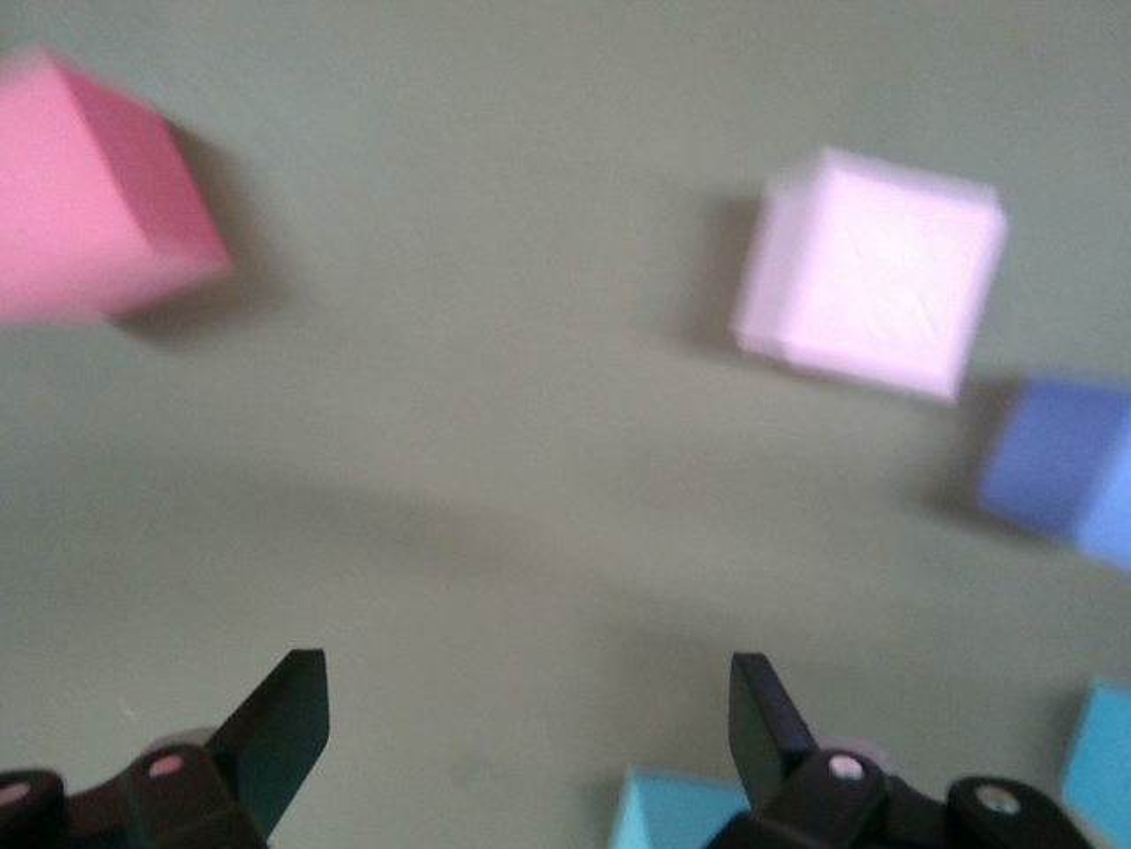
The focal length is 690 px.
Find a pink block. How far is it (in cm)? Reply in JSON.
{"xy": [108, 230], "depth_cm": 21.2}
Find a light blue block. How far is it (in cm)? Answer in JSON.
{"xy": [1098, 777], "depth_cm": 31.4}
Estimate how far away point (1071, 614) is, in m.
0.312
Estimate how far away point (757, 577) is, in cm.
30.0
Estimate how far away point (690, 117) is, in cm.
26.5
